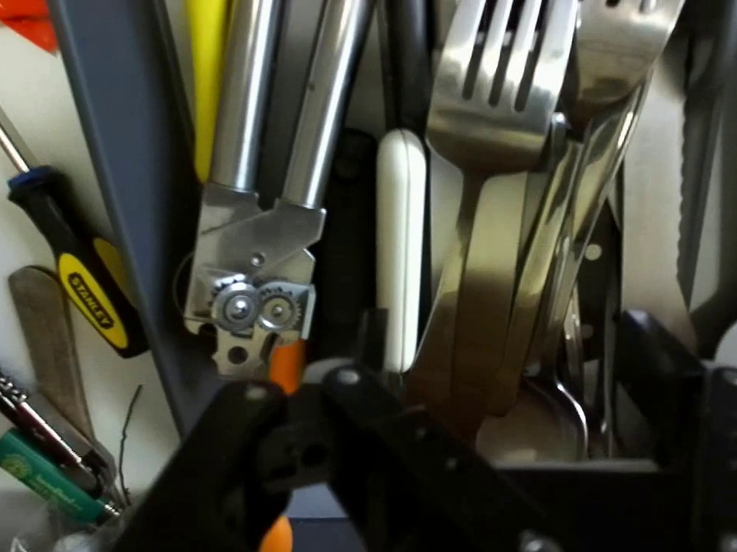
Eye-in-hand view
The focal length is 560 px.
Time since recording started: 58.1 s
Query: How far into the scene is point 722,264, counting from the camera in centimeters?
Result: Roughly 22.8 centimetres.
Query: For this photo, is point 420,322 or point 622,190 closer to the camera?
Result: Point 622,190.
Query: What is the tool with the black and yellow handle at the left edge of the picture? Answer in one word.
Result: Screwdriver
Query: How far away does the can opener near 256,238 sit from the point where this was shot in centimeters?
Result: Roughly 23.0 centimetres.
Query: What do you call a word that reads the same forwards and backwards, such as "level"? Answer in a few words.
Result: A palindrome
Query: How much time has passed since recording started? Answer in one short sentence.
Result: 58.1 s have passed since recording started.
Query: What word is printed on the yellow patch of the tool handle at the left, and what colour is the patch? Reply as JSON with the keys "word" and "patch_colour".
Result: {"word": "STANLEY", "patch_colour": "yellow"}
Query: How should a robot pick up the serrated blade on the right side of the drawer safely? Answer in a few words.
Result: Slowly, avoiding the toothed edge
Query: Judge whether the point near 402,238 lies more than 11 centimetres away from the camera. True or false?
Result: True.
